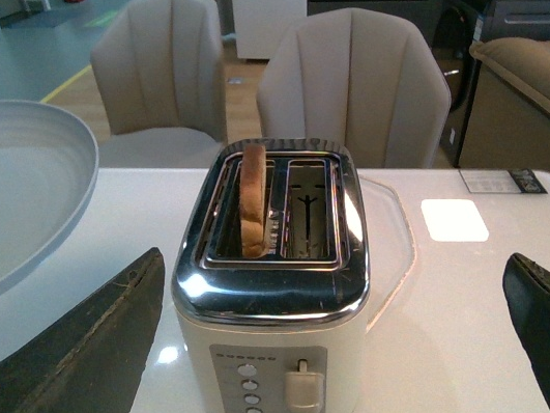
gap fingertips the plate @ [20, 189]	285 mm
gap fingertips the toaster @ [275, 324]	187 mm
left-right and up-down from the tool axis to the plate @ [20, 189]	left: 210 mm, down: 88 mm
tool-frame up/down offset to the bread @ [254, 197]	down: 112 mm
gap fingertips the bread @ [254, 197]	232 mm
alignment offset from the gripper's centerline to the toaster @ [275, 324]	left: 24 mm, down: 151 mm
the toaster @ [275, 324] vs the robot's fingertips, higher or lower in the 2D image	lower
